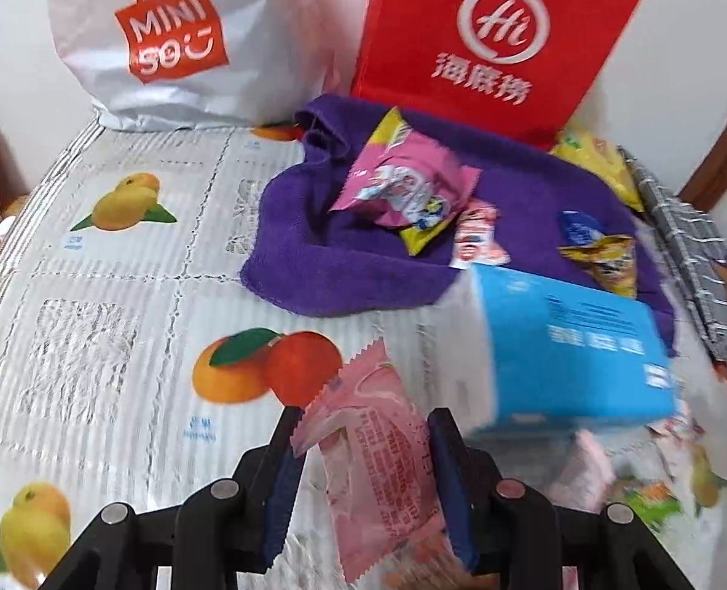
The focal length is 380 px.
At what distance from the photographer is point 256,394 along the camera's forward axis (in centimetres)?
18.5

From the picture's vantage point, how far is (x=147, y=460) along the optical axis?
0.151 meters

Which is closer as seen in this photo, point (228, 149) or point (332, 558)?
point (332, 558)

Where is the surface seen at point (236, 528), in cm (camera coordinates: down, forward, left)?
(4.8, 6.4, 2.7)

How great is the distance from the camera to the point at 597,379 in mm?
166

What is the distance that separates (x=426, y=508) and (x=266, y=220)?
0.581 ft

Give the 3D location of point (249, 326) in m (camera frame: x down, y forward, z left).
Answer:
(0.017, 0.207, 0.065)

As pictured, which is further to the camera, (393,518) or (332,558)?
(332,558)

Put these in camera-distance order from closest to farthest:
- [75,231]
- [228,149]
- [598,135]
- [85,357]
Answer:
[85,357] < [75,231] < [228,149] < [598,135]

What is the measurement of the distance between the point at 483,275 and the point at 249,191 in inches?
7.18

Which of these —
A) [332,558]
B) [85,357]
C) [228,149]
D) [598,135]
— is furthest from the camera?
[598,135]

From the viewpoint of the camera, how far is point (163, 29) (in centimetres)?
21.8

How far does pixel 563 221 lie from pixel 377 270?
23.3 cm

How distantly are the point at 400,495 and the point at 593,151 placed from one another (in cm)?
47.9

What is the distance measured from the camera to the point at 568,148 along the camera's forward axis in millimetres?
376

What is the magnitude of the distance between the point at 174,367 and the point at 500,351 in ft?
0.544

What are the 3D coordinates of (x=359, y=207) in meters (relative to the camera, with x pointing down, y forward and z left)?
(-0.055, 0.232, 0.002)

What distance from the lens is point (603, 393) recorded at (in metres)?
0.163

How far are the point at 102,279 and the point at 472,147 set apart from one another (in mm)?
346

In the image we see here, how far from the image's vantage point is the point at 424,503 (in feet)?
0.318

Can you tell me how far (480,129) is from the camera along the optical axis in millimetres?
346

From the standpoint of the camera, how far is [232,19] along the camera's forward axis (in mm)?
221

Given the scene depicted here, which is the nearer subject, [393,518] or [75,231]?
[393,518]
